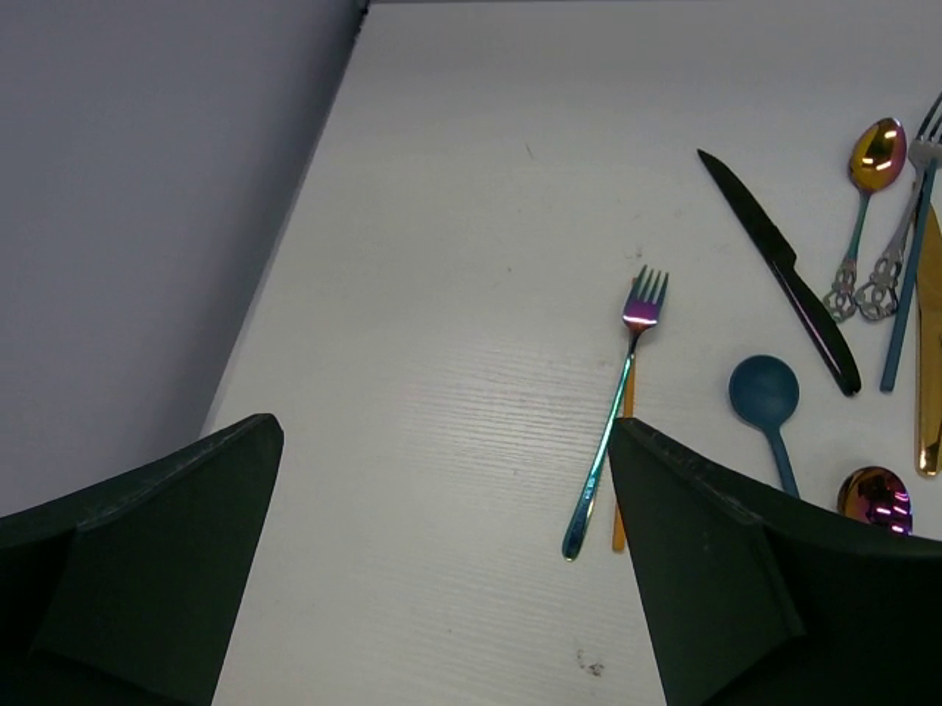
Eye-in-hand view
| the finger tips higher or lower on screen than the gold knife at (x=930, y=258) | lower |
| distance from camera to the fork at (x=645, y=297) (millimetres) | 395 |
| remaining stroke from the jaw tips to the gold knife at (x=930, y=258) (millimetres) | 214 |
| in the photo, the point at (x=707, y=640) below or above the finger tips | below |
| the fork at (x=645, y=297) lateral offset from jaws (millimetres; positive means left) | -128 |
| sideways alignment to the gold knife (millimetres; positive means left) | -315 |
